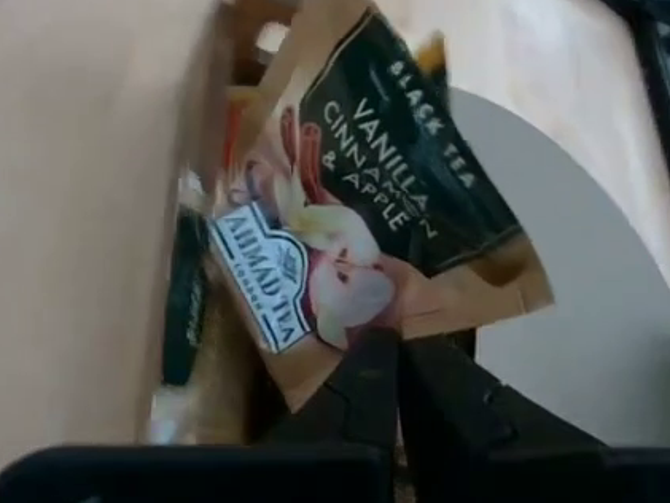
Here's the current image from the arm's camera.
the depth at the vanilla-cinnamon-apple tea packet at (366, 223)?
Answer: about 11.1 cm
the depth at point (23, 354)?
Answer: about 15.5 cm
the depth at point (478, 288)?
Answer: about 9.8 cm
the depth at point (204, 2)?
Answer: about 24.1 cm
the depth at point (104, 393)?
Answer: about 16.3 cm
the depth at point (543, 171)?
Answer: about 34.4 cm
